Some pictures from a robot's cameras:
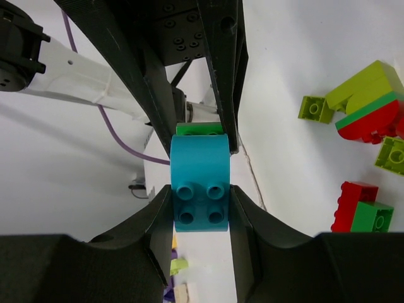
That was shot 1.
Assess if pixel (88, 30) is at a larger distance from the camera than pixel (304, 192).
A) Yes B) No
B
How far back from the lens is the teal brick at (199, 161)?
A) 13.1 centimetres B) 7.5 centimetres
A
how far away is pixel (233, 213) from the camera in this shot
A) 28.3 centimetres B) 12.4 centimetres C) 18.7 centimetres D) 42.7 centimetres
B
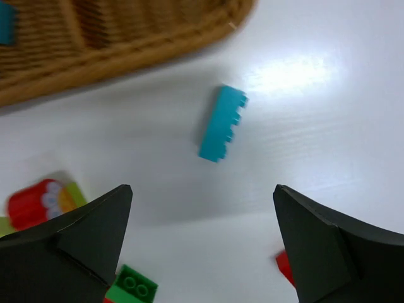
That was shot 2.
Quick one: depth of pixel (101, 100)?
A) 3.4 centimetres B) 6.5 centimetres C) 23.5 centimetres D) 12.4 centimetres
C
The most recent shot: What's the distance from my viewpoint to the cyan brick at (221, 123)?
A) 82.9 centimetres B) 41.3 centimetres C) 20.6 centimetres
C
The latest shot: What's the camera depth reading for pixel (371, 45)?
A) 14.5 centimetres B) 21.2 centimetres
B
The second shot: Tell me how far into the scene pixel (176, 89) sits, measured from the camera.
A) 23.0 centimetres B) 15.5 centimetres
A
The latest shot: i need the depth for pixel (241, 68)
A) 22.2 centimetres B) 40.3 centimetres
A
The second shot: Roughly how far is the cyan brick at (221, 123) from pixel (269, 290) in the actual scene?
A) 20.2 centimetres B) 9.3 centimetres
A
